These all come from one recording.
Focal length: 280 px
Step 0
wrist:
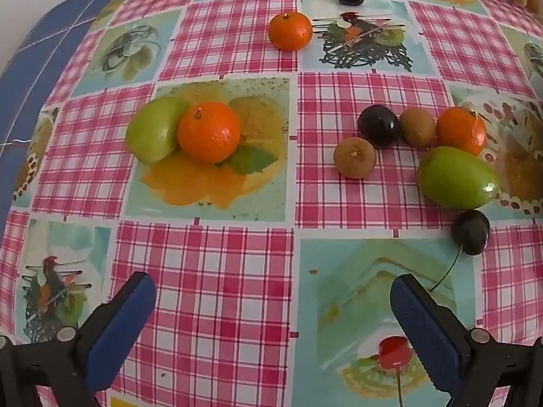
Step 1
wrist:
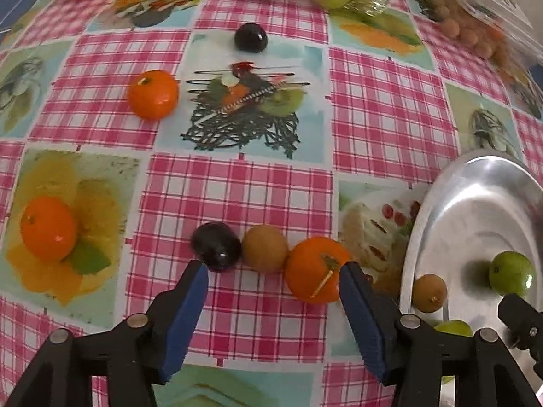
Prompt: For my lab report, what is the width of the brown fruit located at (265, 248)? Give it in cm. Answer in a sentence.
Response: Width-wise, the brown fruit located at (265, 248) comes in at 2.5 centimeters.

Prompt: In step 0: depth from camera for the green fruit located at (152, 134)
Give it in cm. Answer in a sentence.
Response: The green fruit located at (152, 134) is at a depth of 17.0 centimeters.

